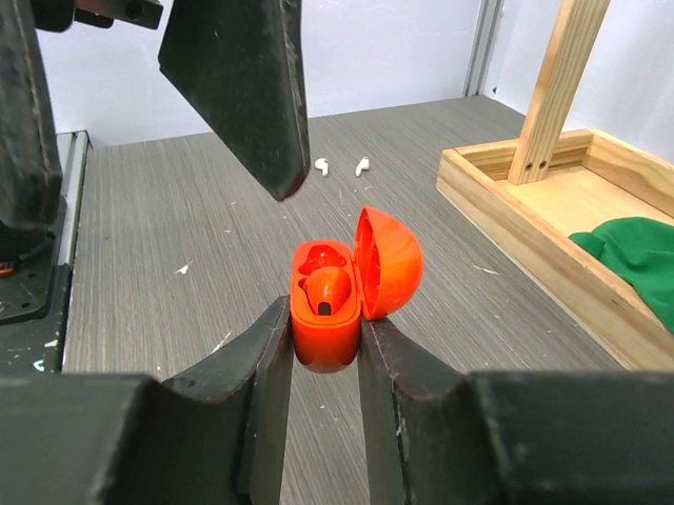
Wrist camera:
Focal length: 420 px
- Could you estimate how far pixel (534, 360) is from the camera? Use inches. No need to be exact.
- 13 in
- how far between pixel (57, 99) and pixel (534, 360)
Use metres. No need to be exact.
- 0.69 m
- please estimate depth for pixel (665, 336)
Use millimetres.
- 279 mm
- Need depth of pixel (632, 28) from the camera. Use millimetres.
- 561 mm
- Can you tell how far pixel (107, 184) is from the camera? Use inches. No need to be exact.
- 20 in
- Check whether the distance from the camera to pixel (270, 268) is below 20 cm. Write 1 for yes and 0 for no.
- 0
